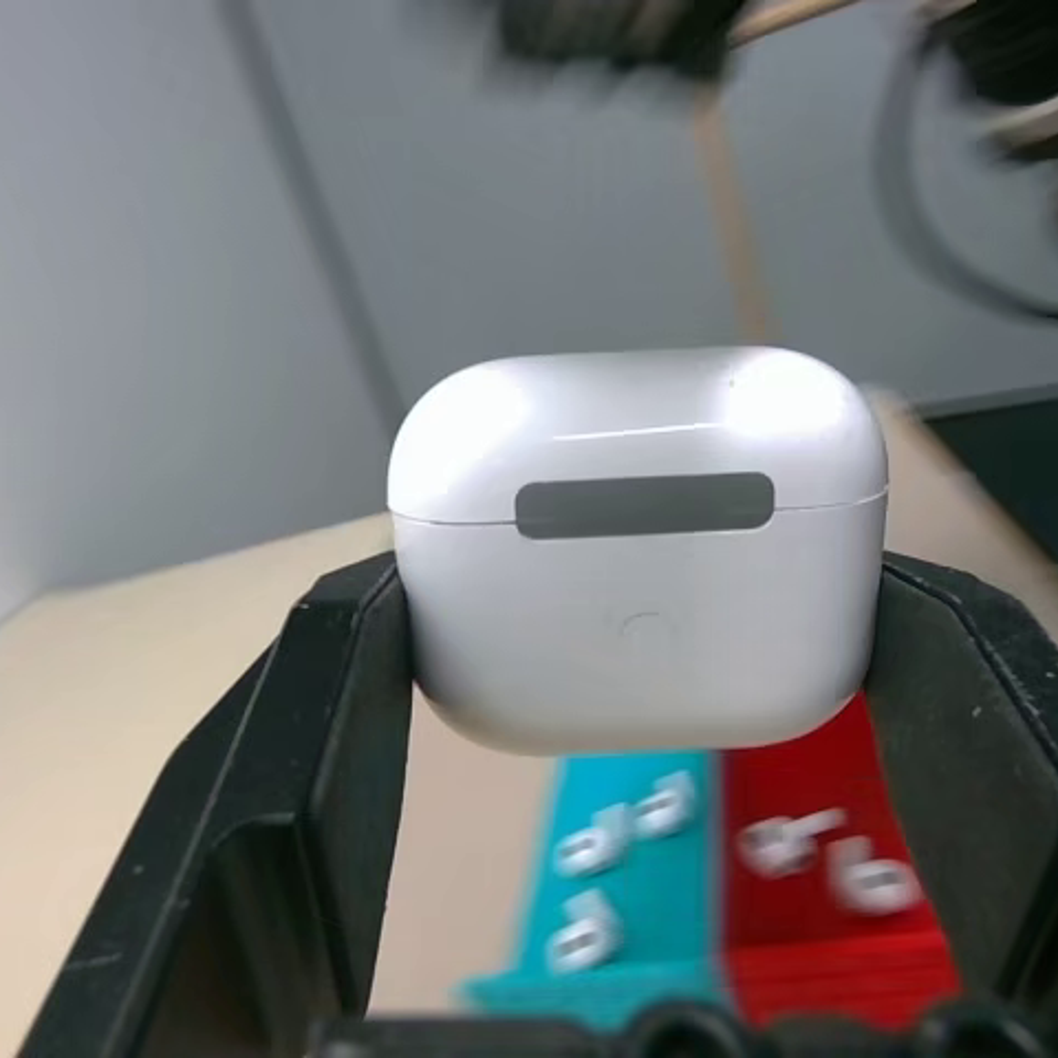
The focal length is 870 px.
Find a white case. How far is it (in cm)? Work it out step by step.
Pixel: (638, 534)
Endpoints: (397, 560), (882, 541)
Span in pixels = sqrt((882 - 397)**2 + (560 - 541)**2) = 485 px
Real span ~ 4.9 cm
Depth = focal length * real span / span in pixels = 870 * 4.9 / 485 = 8.8 cm
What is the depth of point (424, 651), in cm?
9.3
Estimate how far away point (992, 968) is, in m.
0.067
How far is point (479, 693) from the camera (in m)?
0.093
